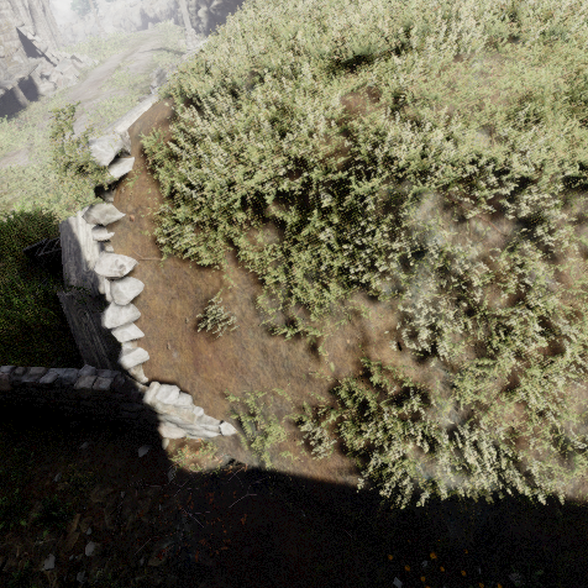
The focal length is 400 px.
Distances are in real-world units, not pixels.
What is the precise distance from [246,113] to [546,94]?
212cm

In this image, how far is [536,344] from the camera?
289 centimetres

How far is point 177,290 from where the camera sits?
369cm

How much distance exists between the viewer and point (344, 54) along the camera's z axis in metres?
2.80

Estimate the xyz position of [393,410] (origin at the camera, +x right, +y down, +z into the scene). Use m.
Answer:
(0.78, 0.92, 3.23)

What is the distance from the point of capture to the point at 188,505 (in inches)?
156

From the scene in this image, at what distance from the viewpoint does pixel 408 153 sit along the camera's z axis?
2765mm

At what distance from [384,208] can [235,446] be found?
2846mm

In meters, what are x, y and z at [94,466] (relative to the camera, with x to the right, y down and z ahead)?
(-2.22, 1.90, 4.39)

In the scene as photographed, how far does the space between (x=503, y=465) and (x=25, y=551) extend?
4400 millimetres

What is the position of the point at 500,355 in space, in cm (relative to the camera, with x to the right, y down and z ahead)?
(151, 44, 301)

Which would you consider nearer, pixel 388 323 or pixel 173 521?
pixel 388 323

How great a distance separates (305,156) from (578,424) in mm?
2734

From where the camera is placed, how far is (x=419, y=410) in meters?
3.19

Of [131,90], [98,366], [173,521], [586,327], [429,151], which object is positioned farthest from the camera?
[131,90]

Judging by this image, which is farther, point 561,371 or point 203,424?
point 203,424

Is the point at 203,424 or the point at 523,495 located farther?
the point at 203,424

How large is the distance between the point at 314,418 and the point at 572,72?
10.8 ft

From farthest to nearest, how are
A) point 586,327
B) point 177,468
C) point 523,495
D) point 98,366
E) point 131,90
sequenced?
point 131,90, point 98,366, point 177,468, point 523,495, point 586,327

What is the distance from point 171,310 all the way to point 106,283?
2.99 metres

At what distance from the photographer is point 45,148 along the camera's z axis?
1189 cm

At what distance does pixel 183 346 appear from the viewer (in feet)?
13.2

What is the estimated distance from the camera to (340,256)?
2999 mm
